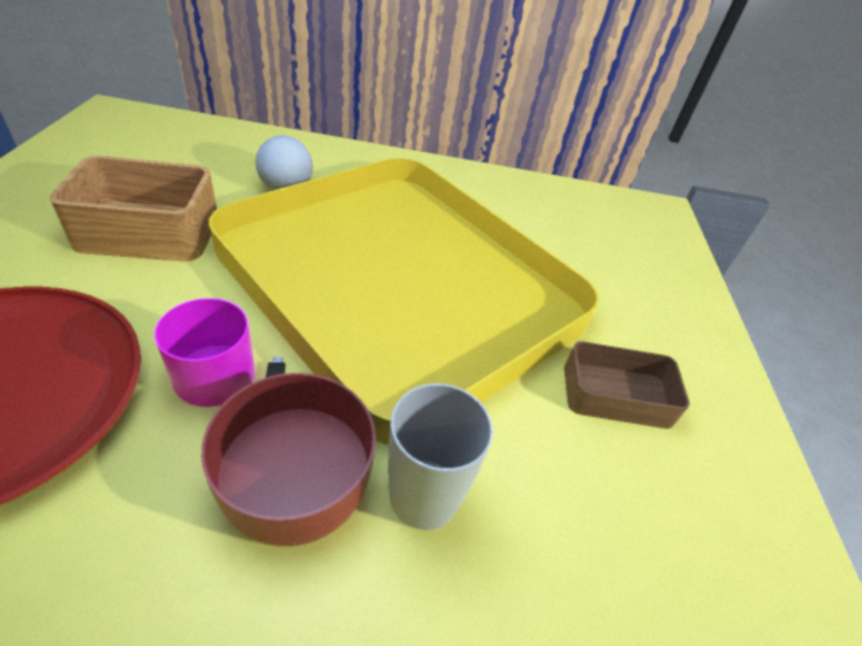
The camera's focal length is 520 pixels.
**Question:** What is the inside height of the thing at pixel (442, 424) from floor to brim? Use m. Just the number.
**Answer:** 0.079

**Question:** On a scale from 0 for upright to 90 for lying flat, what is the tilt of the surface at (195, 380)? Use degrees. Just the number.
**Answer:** 1

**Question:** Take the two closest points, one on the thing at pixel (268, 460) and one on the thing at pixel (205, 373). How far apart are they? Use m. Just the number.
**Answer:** 0.027

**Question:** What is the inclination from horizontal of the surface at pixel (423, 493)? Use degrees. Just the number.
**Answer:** 88

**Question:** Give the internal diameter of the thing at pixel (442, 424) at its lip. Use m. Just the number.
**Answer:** 0.054

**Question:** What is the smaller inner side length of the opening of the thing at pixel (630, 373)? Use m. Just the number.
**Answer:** 0.052

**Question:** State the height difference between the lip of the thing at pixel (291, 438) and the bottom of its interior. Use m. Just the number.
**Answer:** 0.037

